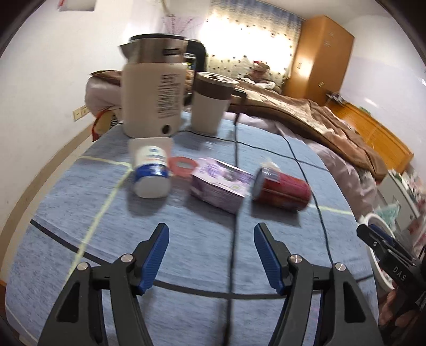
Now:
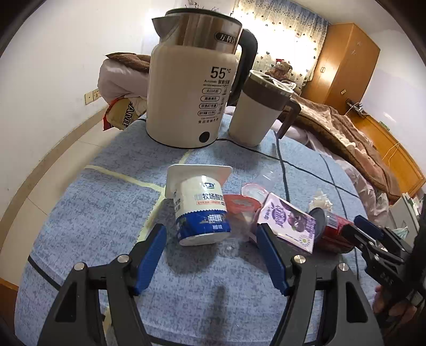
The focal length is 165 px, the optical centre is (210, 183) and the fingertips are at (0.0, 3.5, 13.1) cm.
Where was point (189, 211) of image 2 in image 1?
[138, 166]
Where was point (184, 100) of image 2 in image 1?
[145, 102]
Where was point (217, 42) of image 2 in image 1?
[165, 56]
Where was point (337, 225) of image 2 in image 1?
[279, 178]
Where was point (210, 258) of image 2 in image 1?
[160, 206]
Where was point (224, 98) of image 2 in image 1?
[178, 97]
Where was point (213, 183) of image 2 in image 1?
[157, 149]
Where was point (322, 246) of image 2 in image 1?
[269, 201]
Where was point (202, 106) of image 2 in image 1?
[160, 105]
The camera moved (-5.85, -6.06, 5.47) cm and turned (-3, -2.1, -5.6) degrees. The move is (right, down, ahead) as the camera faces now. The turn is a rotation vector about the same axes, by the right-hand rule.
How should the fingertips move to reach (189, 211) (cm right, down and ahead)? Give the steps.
In image 1: (138, 166)
Lens distortion: small
With the camera's turn undone = (138, 166) rotated by (3, 2.1, 5.6) degrees = (147, 151)
Disparity in y = 151 - 211 = -60 px
Pixels from centre = 151 - 183 = -32 px
Depth = (focal length × move down - pixels from centre × move ahead) / disparity = (165 × (-6.06) - (-32) × 5.47) / (-60) = (-999.9 - (-175.04)) / (-60) = -824.86 / (-60) = 13.7 cm
Right of the camera = (x - centre x) × depth / focal length = (189 - 210) × 13.7 / 165 = -1.7 cm
Down from the camera = (y - centre y) × depth / focal length = (211 - 183) × 13.7 / 165 = 2.3 cm
From the fingertips = (right, down, depth) - fingertips = (-1.7, 2.3, 13.7) - (0.0, 3.5, 13.1) = (-1.7, -1.2, 0.6) cm
If I closed now, would that point be between the fingertips? maybe
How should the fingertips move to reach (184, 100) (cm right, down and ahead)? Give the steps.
In image 1: (145, 102)
Lens distortion: too large to triangulate
Estimated depth ≈ 20.0 cm
Right of the camera ≈ -3.6 cm
Down from the camera ≈ -11.3 cm
From the fingertips = (right, down, depth) - fingertips = (-3.6, -11.3, 20.0) - (0.0, 3.5, 13.1) = (-3.6, -14.8, 6.9) cm
If I closed now, would that point be between the fingertips? no
